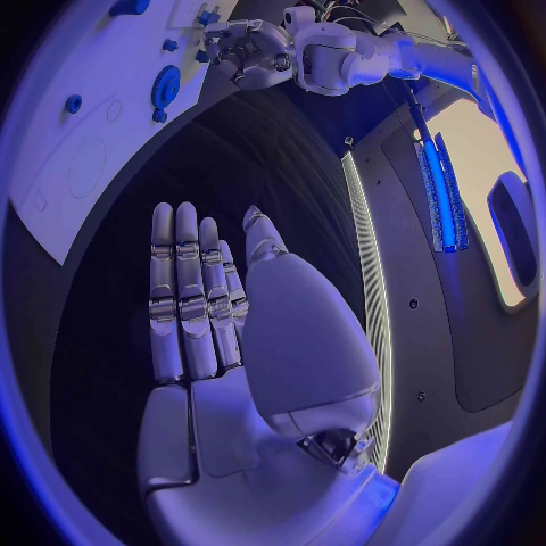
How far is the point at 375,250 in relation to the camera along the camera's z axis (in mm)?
1428

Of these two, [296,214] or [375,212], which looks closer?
[296,214]

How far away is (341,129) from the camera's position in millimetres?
2118

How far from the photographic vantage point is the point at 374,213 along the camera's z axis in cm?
157.7

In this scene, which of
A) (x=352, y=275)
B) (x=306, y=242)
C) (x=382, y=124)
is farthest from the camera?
(x=382, y=124)

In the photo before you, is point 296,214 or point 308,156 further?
point 308,156

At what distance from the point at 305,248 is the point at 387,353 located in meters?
1.04

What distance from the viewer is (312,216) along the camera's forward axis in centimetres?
109.4

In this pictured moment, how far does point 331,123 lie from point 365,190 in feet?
4.09

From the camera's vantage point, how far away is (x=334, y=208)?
1429 mm

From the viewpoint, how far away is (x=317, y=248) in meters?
1.03

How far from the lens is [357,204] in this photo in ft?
5.82

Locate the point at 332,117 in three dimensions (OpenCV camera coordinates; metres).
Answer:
(1.108, -2.156, 2.000)

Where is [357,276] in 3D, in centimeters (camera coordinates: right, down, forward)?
(86.3, 2.8, 134.6)

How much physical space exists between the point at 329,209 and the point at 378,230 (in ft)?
2.34

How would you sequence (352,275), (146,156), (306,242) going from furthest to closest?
(352,275) > (306,242) > (146,156)

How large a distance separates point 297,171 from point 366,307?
1.15m

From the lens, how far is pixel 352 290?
119.8 centimetres

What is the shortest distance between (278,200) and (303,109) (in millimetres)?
2237

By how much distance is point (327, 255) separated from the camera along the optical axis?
1082 mm

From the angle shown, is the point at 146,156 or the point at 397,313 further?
the point at 397,313

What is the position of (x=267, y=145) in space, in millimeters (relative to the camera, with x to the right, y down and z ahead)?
(-5, -762, 990)

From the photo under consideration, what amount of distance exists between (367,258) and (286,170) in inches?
43.72
